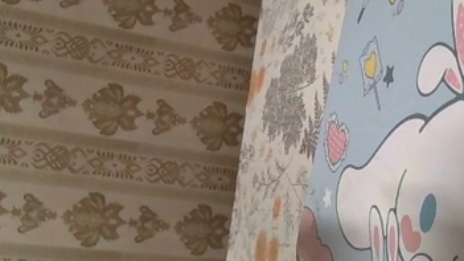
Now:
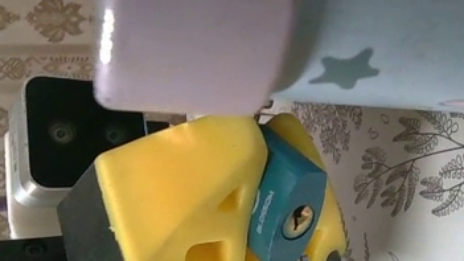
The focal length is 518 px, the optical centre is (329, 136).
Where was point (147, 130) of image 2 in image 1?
out of view
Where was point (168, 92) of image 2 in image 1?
moved
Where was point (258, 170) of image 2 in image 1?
out of view
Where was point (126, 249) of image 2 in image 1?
out of view
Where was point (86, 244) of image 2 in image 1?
out of view
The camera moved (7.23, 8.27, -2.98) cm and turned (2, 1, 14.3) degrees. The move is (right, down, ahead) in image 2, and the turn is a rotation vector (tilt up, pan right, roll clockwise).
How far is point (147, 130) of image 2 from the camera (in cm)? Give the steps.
In image 1: out of view, so can't triangulate
Estimated depth ≈ 19.7 cm
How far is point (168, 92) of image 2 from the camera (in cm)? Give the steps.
In image 1: it moved, so can't triangulate
Estimated depth ≈ 6.2 cm
